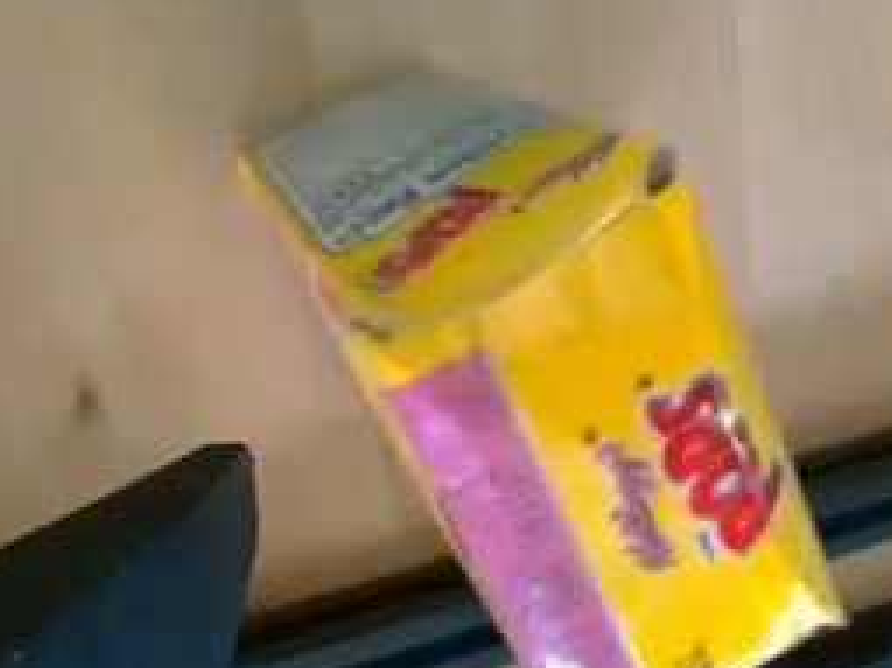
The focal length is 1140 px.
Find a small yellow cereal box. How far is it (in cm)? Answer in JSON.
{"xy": [487, 222], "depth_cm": 13.4}
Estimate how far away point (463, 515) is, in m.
0.130
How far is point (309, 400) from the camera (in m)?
0.247
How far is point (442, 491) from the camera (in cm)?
12.9
